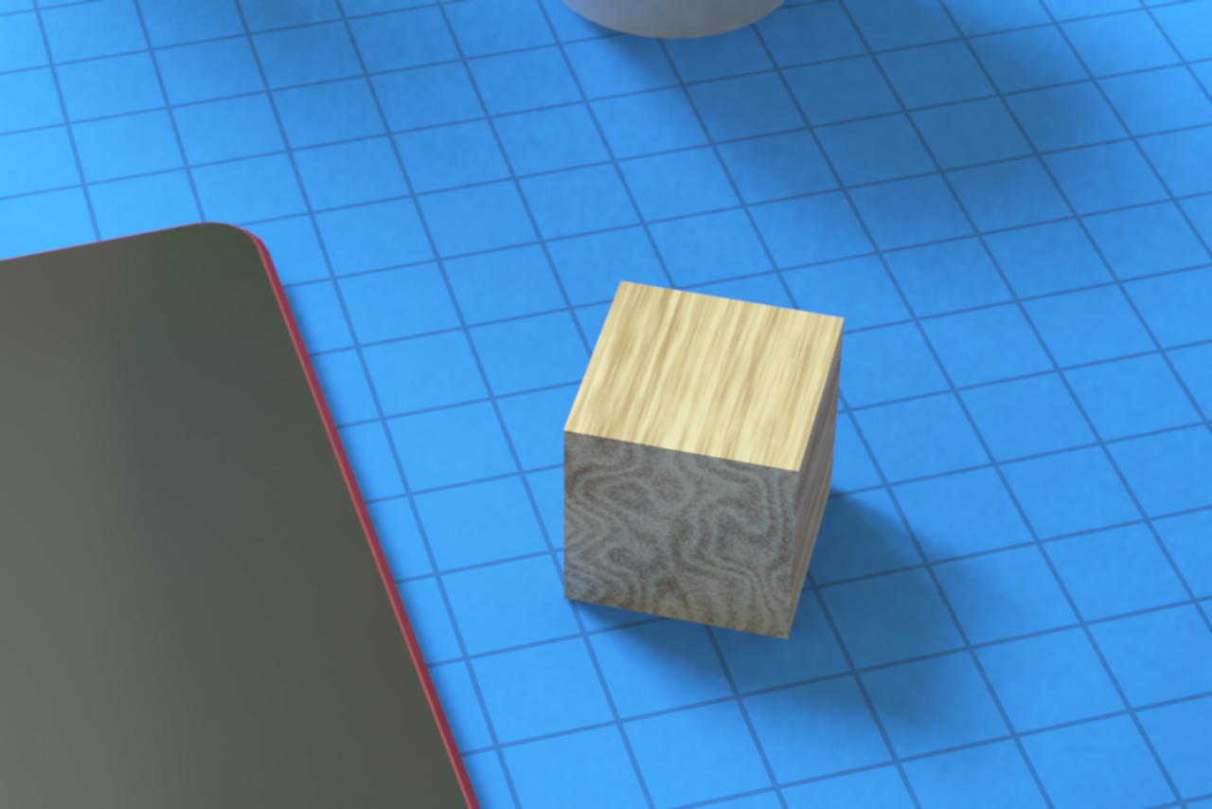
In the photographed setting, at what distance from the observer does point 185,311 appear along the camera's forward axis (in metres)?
0.523

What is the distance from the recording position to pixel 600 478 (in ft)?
1.535

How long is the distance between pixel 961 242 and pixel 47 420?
0.160 meters

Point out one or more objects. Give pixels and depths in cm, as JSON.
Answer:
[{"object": "cube", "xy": [701, 458], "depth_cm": 46.0}]

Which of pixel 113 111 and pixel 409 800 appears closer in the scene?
pixel 409 800

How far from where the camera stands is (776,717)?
0.469 metres

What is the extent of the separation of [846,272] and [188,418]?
0.385ft

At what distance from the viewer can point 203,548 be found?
0.482 metres

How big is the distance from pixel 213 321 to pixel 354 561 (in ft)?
0.200

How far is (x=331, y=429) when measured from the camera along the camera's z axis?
50.3 centimetres

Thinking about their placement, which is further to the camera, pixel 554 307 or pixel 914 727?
pixel 554 307

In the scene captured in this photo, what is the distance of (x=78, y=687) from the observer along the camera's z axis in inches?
18.15

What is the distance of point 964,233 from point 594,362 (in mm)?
104

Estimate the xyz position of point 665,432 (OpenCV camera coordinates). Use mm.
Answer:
(9, 4, 463)

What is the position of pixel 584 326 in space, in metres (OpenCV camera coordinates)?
(-0.004, -0.013, 0.534)

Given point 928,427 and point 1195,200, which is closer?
point 928,427

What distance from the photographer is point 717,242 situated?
550 millimetres

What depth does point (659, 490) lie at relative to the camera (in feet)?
1.530
